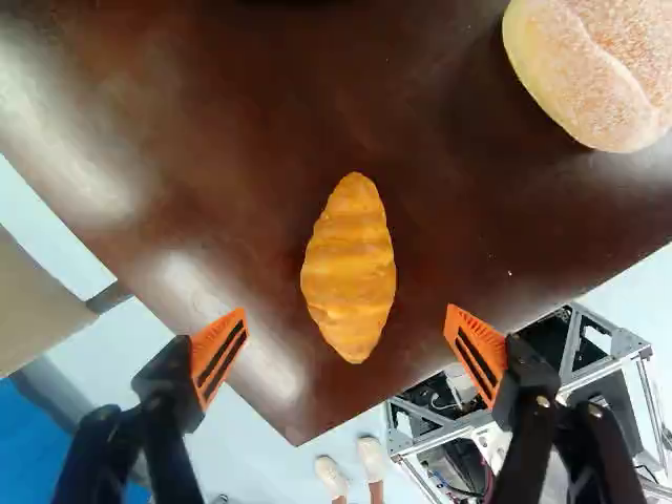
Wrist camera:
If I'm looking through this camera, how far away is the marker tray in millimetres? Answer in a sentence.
I'd need a view that shows the marker tray, and this one doesn't.
Depth comparison between the point at (x=148, y=201) and the point at (x=478, y=59): which is farther? Answer in a sentence.
It would be the point at (x=148, y=201).
Say the depth of the golden croissant. Give it in millimetres. Tell me briefly.
Roughly 159 millimeters from the viewpoint.
